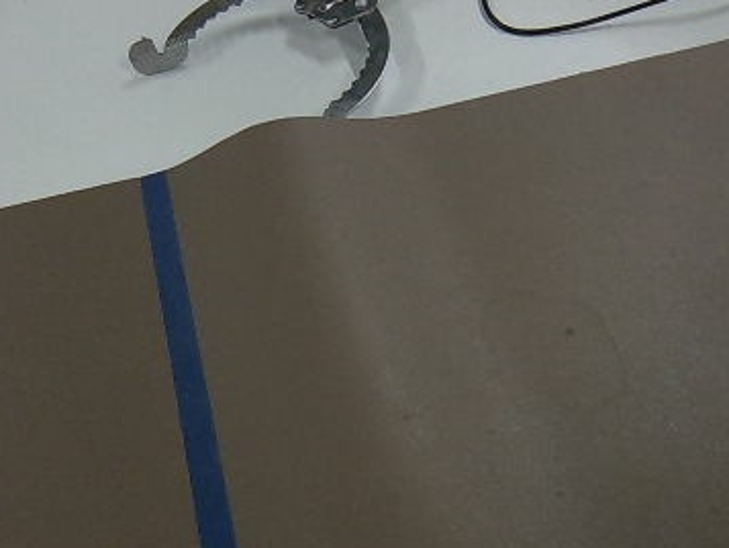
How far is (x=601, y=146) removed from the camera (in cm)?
35.5

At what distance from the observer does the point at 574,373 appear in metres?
0.292

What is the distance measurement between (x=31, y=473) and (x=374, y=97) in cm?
32.7

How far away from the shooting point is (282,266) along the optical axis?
0.328 metres

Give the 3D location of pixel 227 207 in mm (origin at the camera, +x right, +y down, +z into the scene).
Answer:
(-49, -24, 347)

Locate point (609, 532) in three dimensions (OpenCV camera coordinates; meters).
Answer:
(0.068, 0.071, 0.257)

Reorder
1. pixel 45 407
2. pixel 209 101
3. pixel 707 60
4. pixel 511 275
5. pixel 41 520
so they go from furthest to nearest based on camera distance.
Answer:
pixel 209 101, pixel 707 60, pixel 511 275, pixel 45 407, pixel 41 520

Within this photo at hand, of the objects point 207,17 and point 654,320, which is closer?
point 654,320

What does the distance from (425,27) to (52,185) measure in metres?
0.239

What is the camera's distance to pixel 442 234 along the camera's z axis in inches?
13.12

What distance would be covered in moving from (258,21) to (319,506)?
400 millimetres

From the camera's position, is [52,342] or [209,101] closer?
[52,342]

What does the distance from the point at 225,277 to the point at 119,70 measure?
0.972 feet

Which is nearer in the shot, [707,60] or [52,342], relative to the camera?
[52,342]

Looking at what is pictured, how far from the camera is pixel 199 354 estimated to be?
12.06 inches

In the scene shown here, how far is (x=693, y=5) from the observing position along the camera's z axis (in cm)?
58.4

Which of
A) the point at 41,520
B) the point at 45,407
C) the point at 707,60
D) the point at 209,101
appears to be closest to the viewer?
the point at 41,520

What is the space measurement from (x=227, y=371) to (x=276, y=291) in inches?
1.36

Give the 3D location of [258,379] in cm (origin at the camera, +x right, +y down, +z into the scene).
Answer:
(-3.4, 3.3, 29.9)

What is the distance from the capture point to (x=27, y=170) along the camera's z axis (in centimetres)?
52.9

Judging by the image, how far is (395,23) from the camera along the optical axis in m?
0.590

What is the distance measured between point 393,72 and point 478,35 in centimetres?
6.0

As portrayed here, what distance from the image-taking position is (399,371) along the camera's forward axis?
0.973 ft
